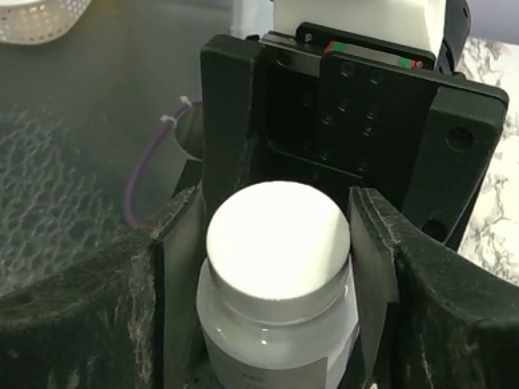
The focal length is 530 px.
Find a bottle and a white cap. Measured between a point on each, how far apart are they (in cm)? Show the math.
Bottle: pixel (276, 284), depth: about 12.9 cm
White cap: pixel (278, 240), depth: about 13.8 cm
Difference in the image plane: about 0.9 cm
Depth difference = 13.8 - 12.9 = 0.9 cm
Straight-line distance = sqrt(difference in the image plane^2 + depth difference^2) = sqrt(0.9^2 + 0.9^2) = 1.3 cm
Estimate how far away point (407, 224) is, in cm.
11.2
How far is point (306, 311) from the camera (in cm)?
13.3
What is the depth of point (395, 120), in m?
0.18
